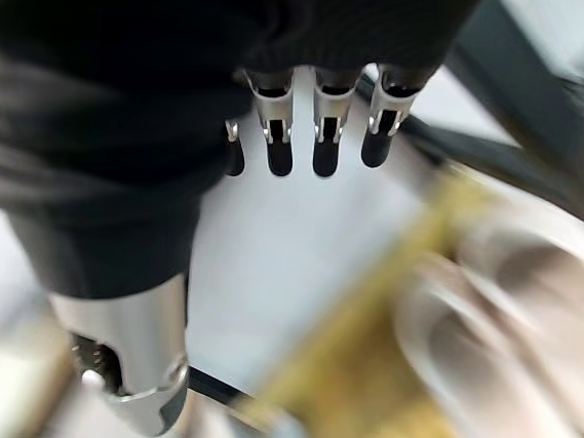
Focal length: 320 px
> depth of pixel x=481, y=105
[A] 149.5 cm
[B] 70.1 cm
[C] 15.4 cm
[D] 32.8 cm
[C]
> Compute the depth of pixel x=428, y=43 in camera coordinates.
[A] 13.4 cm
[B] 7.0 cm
[B]
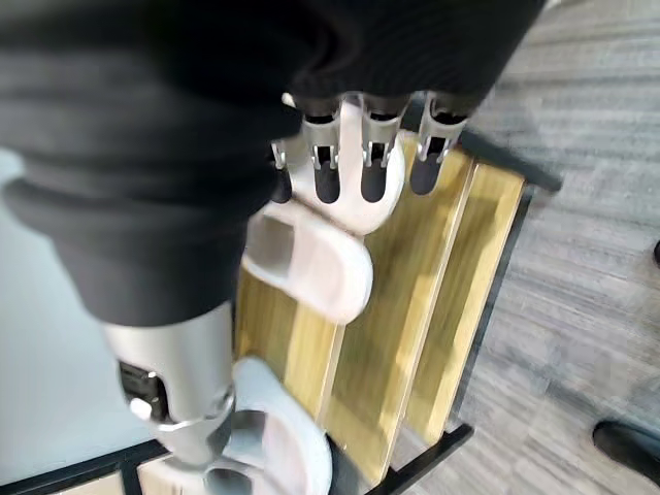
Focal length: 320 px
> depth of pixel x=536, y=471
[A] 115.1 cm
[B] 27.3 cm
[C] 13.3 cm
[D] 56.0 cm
[D]
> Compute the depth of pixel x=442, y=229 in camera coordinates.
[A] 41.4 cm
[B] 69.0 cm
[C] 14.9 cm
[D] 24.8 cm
[A]
